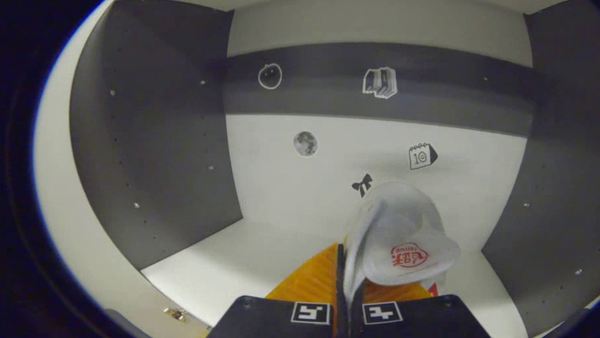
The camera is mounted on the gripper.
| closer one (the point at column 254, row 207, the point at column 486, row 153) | point at column 486, row 153 |
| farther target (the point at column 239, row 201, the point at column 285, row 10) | point at column 239, row 201 |
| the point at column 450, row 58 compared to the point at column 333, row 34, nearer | point at column 450, row 58 |
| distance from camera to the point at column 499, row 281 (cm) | 16 |
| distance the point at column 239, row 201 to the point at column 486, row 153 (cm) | 45 |
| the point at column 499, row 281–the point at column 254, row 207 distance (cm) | 47 |
